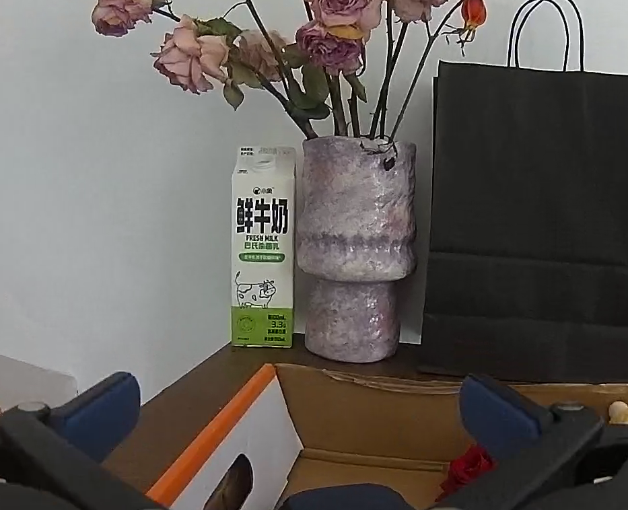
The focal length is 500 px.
In the depth comparison of the spot at x=484, y=52 and the spot at x=562, y=346, the closer one is the spot at x=562, y=346.
Seen from the camera, the spot at x=127, y=72 lies at a depth of 70.7cm.
The spot at x=266, y=251 has a depth from the camera of 57.9cm.
In this image, the depth of the spot at x=464, y=237 is roughly 50.4cm.
Between the spot at x=484, y=52 and the spot at x=419, y=112, the distance is 11.6cm.
The distance from the camera to the spot at x=80, y=139 is 74.6cm.
From the lens, the spot at x=419, y=112 is about 58.4cm away.
The distance from the spot at x=266, y=251 to the spot at x=80, y=139 is 41.1cm.
